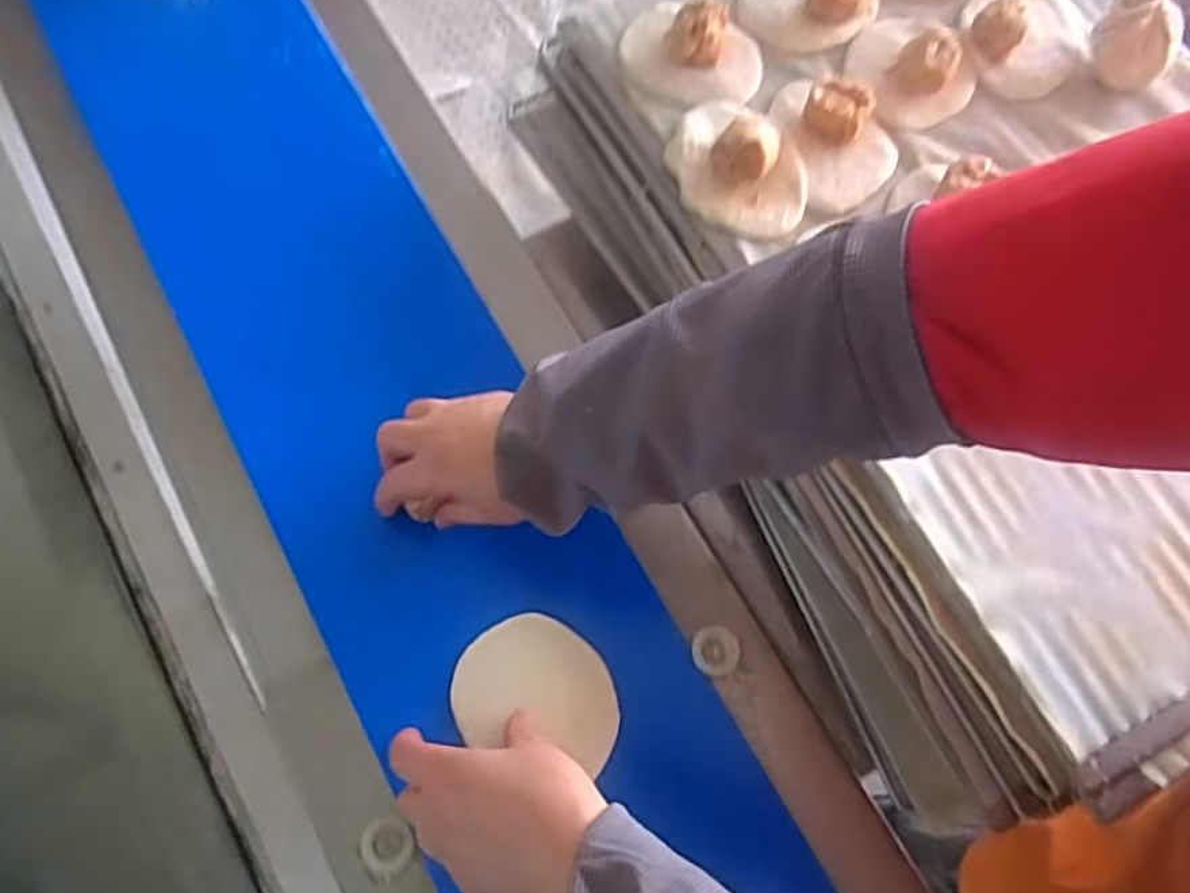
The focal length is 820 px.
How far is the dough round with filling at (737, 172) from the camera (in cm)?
52.6
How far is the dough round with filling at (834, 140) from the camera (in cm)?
54.2
